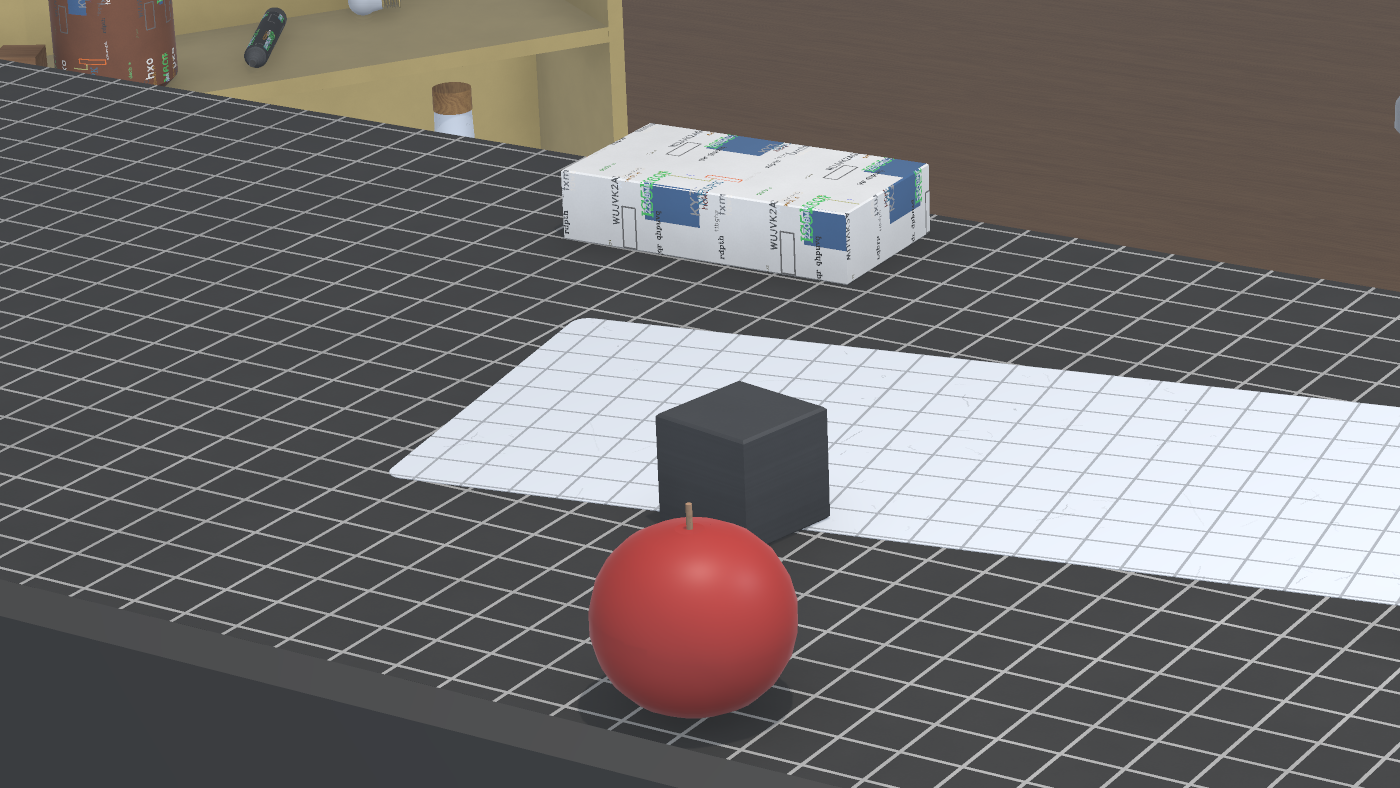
Could you estimate how far the block seen at <745, 460> is from the camera? -> 1.78 meters
For the spot at <728, 707> and the box seen at <747, 202>, which is farther from the camera? -> the box seen at <747, 202>
Of the spot at <869, 213> and the spot at <864, 147>, which has the smaller depth? -> the spot at <869, 213>
Which sits in front relative to the camera, the spot at <984, 181> or the spot at <149, 234>? -> the spot at <149, 234>
Distance of the spot at <722, 228> from the lens? -> 2.13 meters
